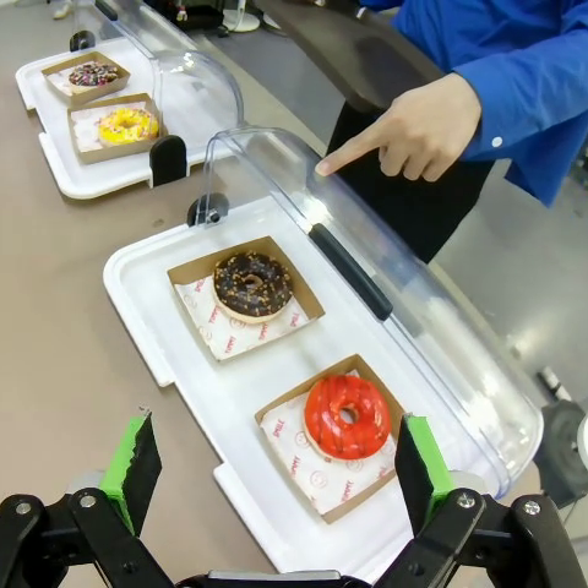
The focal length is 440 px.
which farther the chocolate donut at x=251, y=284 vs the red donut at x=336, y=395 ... The chocolate donut.
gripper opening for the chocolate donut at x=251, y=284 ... 9.0 centimeters.
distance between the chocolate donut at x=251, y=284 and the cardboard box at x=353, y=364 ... 15.1 centimeters.
